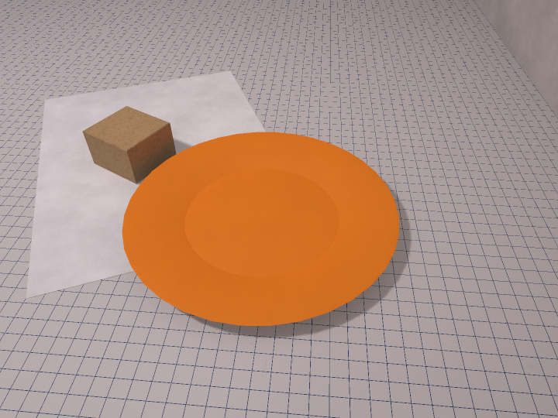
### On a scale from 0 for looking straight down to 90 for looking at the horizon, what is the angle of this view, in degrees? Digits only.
47

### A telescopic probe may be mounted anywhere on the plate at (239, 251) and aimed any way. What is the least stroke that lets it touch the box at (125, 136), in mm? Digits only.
14

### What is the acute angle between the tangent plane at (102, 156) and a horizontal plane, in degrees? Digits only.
90

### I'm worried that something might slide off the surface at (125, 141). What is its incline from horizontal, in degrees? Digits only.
0

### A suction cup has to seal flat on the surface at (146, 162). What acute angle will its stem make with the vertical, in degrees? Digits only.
90

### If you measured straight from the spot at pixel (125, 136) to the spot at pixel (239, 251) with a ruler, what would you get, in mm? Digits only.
187

